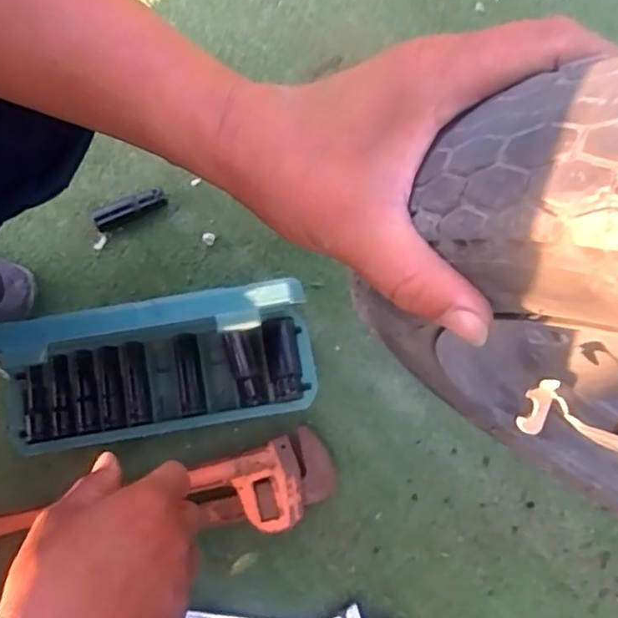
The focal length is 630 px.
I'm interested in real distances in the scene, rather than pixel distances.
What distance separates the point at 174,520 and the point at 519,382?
0.236 m

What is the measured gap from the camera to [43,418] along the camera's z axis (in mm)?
583

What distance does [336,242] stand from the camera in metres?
0.234

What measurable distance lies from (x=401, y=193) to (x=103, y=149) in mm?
541

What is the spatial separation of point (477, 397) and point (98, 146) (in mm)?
496

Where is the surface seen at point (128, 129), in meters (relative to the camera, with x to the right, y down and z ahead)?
(-0.081, -0.080, 0.279)

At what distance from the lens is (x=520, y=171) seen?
0.186 m

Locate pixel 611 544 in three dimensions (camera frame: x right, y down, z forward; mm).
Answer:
(284, 221, 595)

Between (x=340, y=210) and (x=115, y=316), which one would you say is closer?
(x=340, y=210)

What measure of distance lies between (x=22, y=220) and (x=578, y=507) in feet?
2.089

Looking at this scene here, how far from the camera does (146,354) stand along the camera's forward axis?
61.0 cm

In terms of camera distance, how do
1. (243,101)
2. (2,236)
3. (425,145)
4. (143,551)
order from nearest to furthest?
(425,145) → (243,101) → (143,551) → (2,236)

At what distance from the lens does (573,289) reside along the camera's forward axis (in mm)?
184

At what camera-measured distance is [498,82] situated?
222mm

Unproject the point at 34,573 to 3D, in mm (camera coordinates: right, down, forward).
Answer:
(-131, 126, 296)

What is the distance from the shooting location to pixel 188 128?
0.856 feet

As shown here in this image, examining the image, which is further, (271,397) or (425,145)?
(271,397)

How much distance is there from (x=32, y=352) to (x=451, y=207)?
39.9cm

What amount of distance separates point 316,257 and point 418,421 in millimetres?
194

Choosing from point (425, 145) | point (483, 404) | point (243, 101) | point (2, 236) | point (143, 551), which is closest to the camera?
point (425, 145)

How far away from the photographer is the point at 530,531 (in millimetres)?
602

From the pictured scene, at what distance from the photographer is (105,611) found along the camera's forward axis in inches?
11.69

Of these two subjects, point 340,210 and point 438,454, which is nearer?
point 340,210
